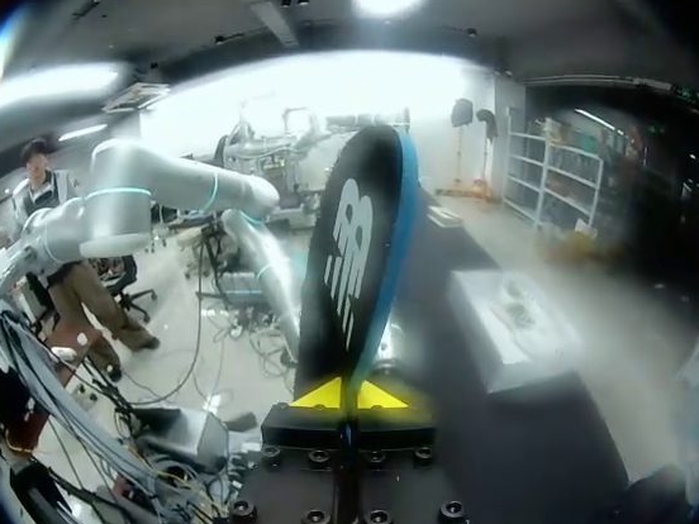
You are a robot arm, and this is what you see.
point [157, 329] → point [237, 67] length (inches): 163.6
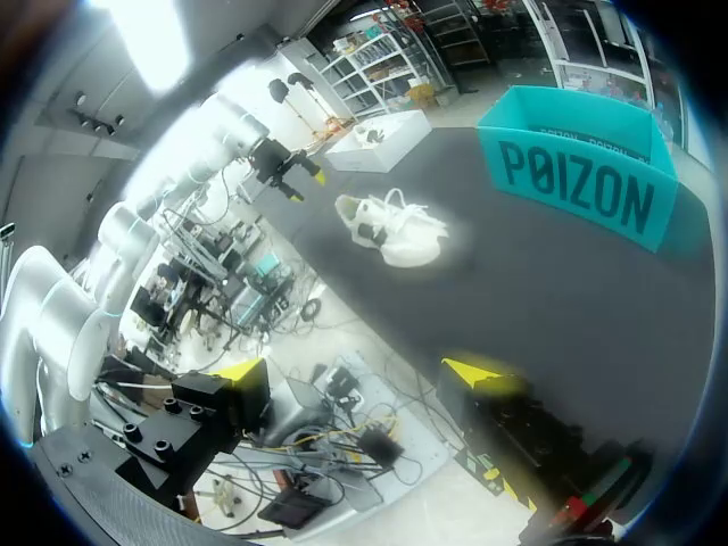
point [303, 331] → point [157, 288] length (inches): 170.9
